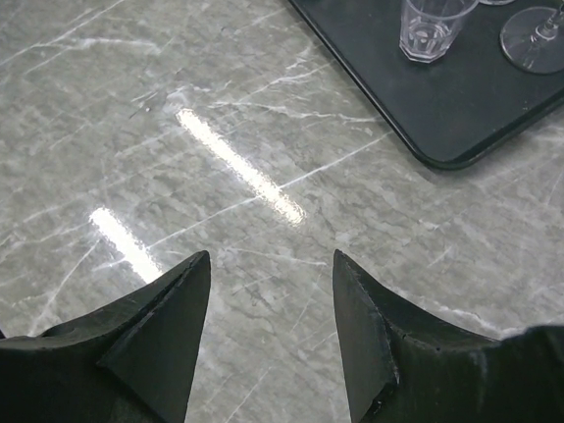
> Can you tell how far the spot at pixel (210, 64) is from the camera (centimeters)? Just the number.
41.2
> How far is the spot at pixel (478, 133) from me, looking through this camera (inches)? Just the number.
14.0
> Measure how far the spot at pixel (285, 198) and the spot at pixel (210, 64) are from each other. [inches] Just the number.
6.8
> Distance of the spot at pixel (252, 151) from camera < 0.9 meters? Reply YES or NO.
YES.
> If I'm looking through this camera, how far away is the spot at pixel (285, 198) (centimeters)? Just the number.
36.6
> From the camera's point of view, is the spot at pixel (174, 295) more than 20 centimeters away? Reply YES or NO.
NO.
